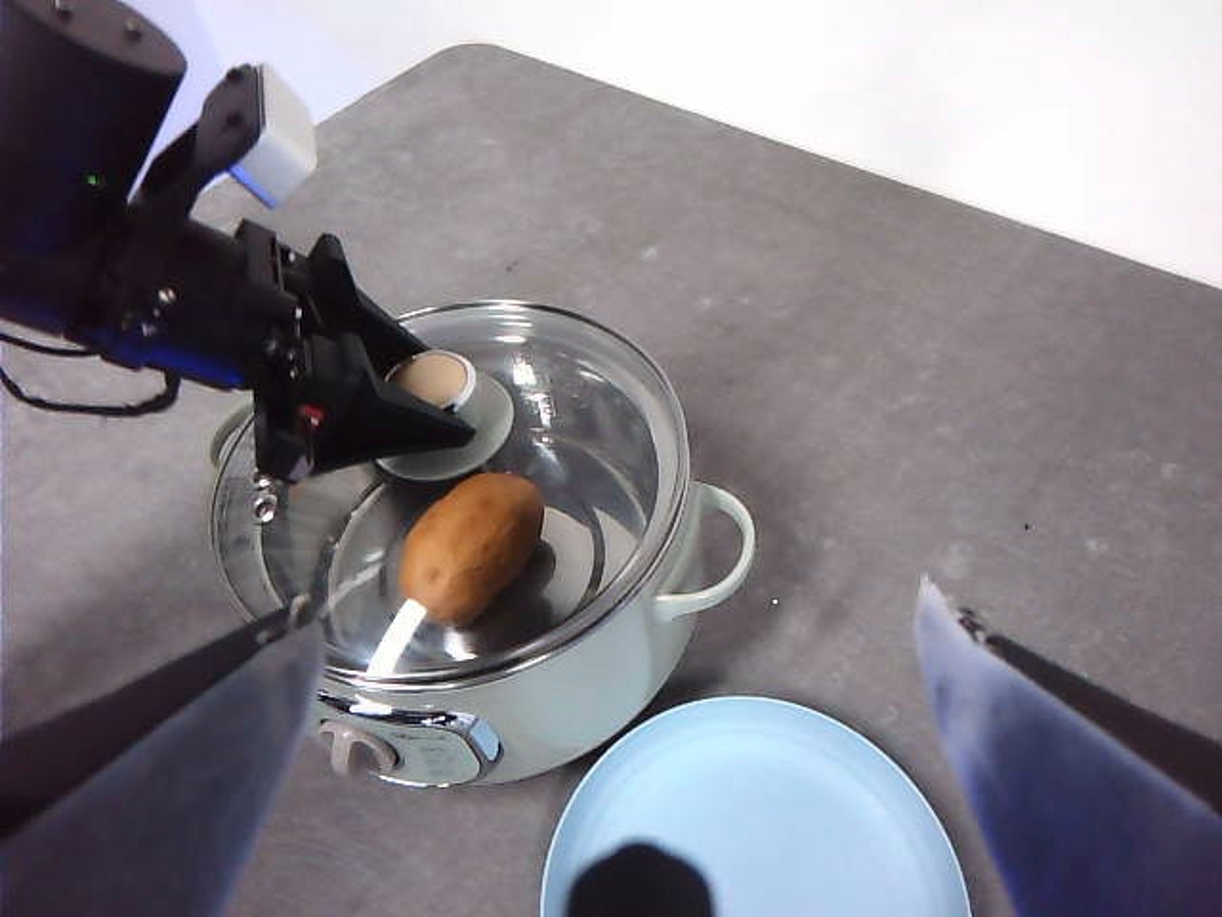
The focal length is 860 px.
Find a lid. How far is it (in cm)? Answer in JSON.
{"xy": [594, 440], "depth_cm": 51.1}
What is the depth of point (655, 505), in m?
0.419
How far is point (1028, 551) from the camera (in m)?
0.536
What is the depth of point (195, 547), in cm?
58.7
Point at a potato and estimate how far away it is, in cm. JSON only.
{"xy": [468, 545], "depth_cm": 45.3}
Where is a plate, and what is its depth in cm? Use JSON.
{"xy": [764, 824], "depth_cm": 44.6}
